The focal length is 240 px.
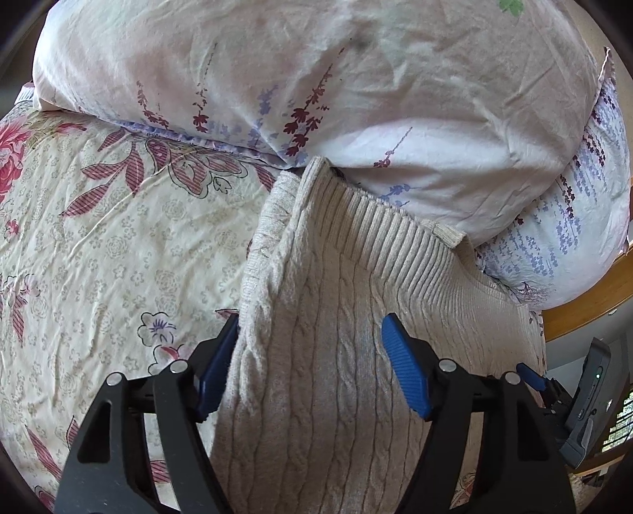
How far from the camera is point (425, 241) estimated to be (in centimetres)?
16.5

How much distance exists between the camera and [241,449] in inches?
2.38

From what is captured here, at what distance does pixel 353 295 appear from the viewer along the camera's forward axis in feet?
0.441

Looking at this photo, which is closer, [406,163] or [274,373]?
[274,373]

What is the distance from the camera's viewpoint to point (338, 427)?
88 millimetres

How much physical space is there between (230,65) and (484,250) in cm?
31.3

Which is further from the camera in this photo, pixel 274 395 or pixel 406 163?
pixel 406 163

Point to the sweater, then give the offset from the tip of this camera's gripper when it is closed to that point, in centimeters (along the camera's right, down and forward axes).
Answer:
(316, 356), offset (0.1, 0.9, -2.9)

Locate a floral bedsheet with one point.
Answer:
(99, 237)

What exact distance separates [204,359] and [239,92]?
0.121 metres

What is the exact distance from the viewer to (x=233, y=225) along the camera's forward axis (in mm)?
135

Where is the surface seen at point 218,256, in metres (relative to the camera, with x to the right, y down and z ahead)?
(-0.052, -0.001, 0.124)

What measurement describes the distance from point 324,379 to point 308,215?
82 millimetres

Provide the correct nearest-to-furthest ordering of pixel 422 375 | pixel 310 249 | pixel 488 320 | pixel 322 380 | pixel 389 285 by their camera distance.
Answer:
pixel 422 375 < pixel 322 380 < pixel 310 249 < pixel 389 285 < pixel 488 320

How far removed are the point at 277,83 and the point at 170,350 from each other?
13.8 centimetres

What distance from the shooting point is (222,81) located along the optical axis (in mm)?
90

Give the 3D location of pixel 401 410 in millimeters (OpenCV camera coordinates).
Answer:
(46, 82, 106)

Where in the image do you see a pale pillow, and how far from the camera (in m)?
[316, 79], 0.096 m

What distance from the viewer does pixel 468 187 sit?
13.6 centimetres

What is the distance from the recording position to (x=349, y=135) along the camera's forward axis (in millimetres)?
128
